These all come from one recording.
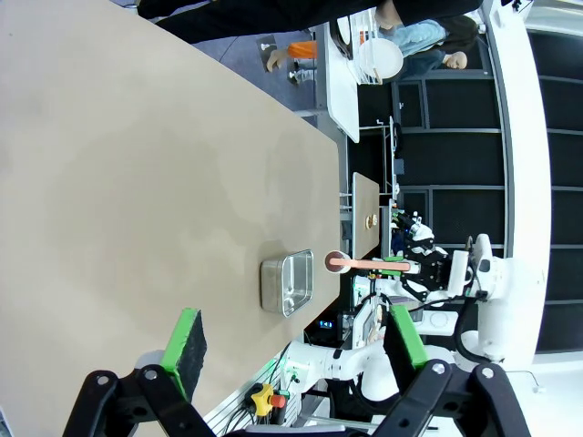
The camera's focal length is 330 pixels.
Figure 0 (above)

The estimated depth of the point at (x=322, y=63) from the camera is 119.1 cm.
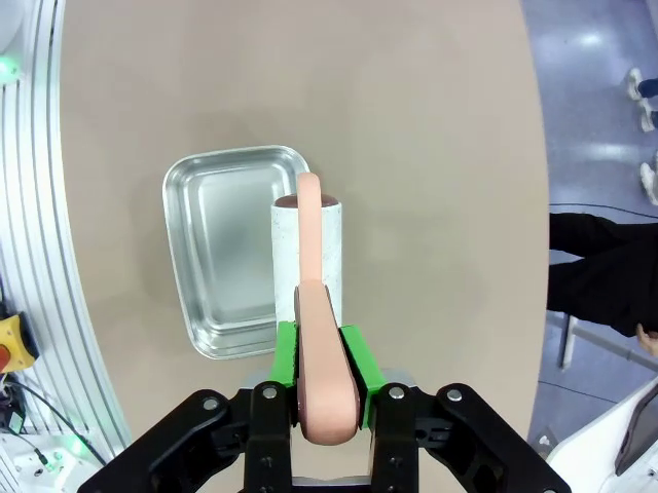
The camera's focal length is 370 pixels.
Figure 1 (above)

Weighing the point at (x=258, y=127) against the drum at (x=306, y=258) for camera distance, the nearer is the drum at (x=306, y=258).
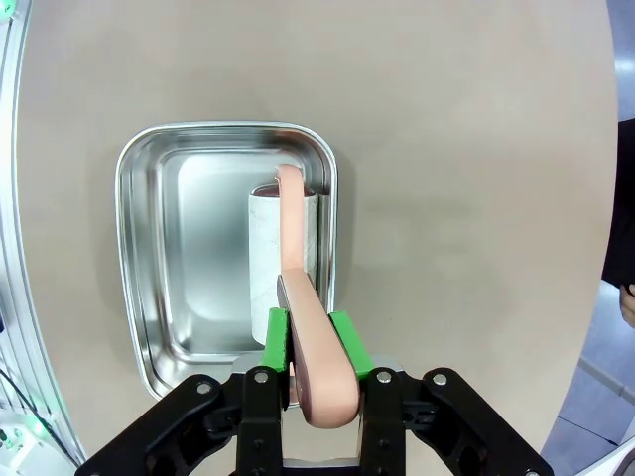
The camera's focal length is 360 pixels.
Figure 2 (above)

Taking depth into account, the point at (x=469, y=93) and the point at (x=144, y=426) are 30.0 cm apart.
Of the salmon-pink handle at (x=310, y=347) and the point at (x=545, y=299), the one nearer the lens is the salmon-pink handle at (x=310, y=347).
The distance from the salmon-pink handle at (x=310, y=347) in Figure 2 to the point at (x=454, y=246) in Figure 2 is 20.9 cm.
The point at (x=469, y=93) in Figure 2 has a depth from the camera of 25.8 cm.
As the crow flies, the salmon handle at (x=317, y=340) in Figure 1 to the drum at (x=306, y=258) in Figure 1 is 5.7 cm.
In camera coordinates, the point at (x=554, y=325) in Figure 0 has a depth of 342.2 cm.
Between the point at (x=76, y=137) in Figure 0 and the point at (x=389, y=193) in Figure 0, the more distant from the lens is the point at (x=389, y=193) in Figure 0.
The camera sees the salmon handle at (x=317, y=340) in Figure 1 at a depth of 13.2 cm.
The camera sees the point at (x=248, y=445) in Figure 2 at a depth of 7.6 cm.
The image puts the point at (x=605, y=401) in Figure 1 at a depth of 190.9 cm.
